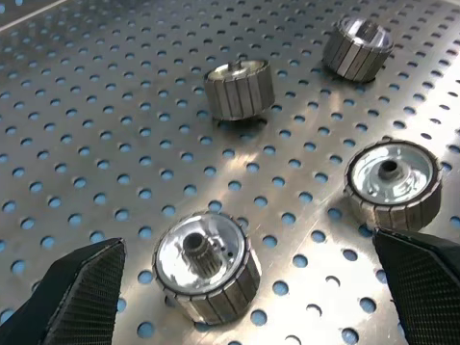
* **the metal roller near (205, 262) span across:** 35 millimetres
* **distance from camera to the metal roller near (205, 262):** 132 millimetres
